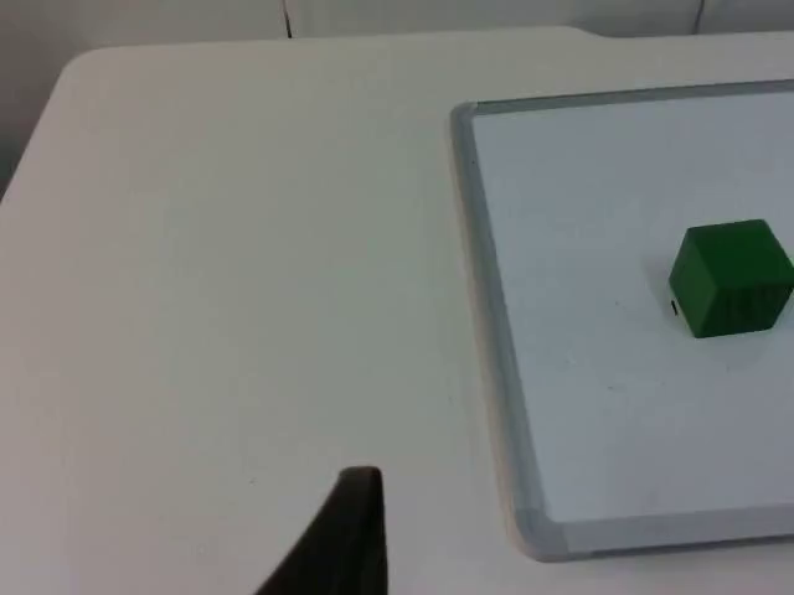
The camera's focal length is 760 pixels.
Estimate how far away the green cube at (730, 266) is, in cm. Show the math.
Real span ≈ 6.7 cm
Edges: (725, 223), (739, 333)
Span in the image = sqrt((739 - 725)^2 + (333 - 223)^2) = 111 px
Distance from the camera = focal length * real span / span in the image = 760 * 6.7 / 111 = 45.9 cm
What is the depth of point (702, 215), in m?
0.551
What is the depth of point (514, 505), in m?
0.410
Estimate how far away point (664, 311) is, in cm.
49.3
